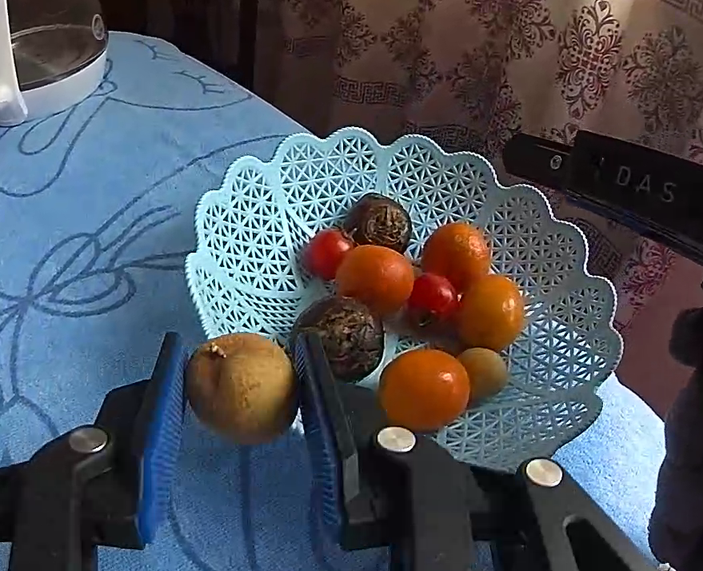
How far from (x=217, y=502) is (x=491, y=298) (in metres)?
0.158

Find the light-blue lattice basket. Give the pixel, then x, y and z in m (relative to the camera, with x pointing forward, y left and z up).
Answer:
(557,253), at (0.270, -0.122, 0.015)

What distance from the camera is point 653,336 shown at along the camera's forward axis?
589mm

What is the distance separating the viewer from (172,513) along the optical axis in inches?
6.96

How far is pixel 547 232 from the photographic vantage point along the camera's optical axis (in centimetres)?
27.7

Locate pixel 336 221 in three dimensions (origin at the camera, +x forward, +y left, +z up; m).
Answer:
(0.292, 0.009, 0.038)

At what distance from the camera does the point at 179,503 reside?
18.0 cm

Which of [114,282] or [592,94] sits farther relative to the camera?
[592,94]

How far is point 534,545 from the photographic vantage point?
0.205ft

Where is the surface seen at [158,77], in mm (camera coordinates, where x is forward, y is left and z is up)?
(400, 174, 193)

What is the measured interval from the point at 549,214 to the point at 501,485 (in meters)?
0.232

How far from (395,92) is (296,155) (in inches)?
28.58

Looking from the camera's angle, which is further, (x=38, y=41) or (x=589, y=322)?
(x=38, y=41)

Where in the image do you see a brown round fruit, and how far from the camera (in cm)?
(241, 387), 10.4 cm

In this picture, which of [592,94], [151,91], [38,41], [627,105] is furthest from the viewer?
[627,105]

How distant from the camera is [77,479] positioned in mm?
62

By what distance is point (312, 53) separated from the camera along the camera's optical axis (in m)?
1.039

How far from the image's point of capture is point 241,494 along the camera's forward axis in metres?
0.189

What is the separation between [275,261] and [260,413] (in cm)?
16.3
